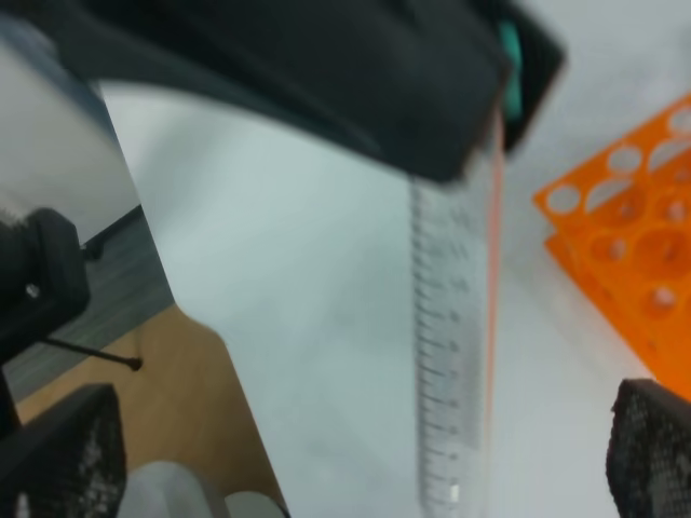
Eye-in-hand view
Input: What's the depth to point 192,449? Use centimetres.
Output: Approximately 151.3 centimetres
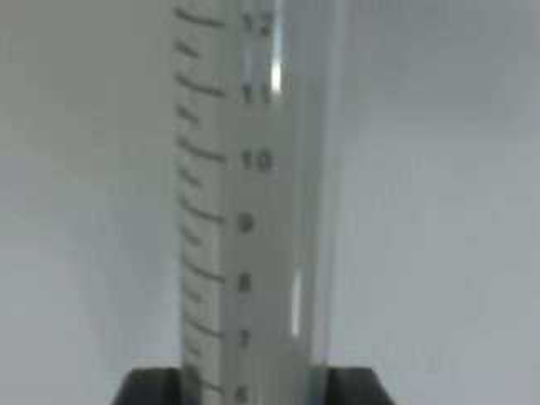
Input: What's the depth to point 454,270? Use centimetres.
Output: Approximately 17.8 centimetres
